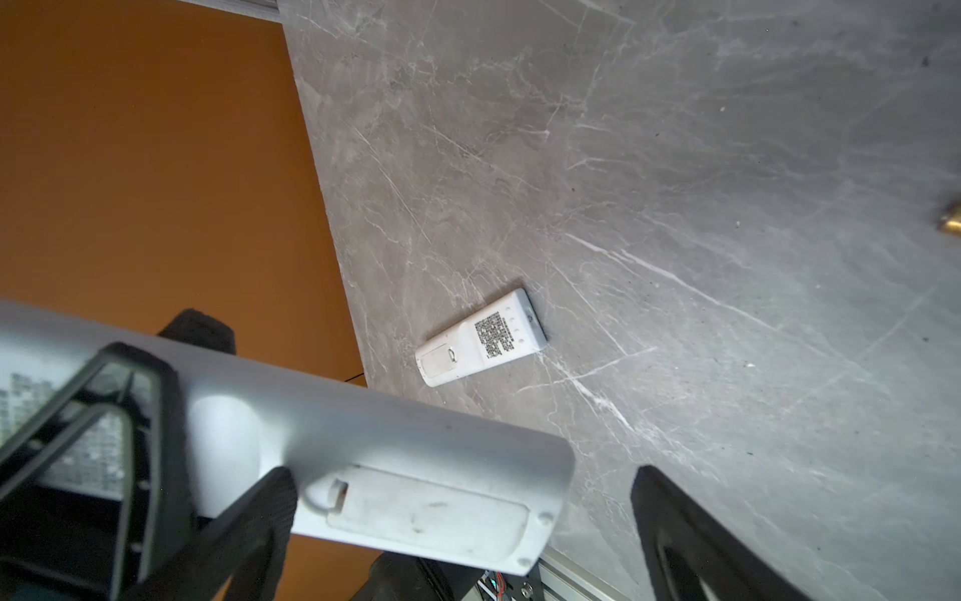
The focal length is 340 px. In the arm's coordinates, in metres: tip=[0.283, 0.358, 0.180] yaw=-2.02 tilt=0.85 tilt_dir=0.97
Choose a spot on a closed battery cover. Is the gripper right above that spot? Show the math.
Closed battery cover: pixel (426, 515)
Going straight down, the gripper lands at: (496, 459)
Offset right in the image ≈ -0.011 m
Offset up in the image ≈ -0.015 m
Image right, in the arm's axes = (cos(yaw), sin(yaw)) = (cos(-2.02), sin(-2.02)) = (-0.434, -0.901)
Image up, in the arm's axes = (-sin(yaw), cos(yaw)) = (0.901, -0.434)
Move = offset right × image right + offset up × image up = -0.011 × (-0.434, -0.901) + (-0.015) × (0.901, -0.434) = (-0.009, 0.016) m
Goal = tip + move = (0.283, 0.358) + (-0.009, 0.016) = (0.274, 0.374) m
Length of the move = √((-0.009)² + 0.016²) = 0.018 m
Lined up (within 0.02 m)? 0.018 < 0.02, so yes
